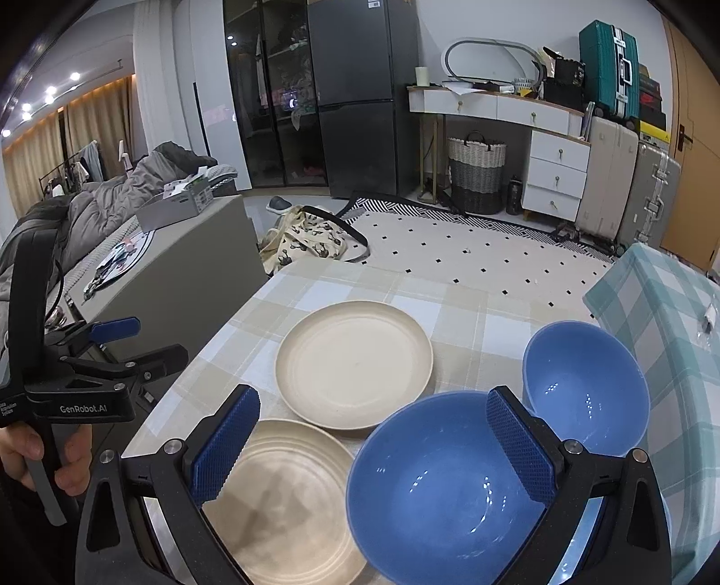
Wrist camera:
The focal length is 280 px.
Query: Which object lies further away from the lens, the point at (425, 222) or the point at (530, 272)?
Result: point at (425, 222)
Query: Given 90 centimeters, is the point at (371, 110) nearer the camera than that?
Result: no
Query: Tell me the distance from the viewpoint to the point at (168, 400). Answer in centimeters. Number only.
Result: 31.7
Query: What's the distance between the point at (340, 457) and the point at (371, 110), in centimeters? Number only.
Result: 160.4
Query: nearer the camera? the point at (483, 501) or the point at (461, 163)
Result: point at (483, 501)
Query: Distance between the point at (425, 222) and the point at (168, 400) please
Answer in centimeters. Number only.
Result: 137.7
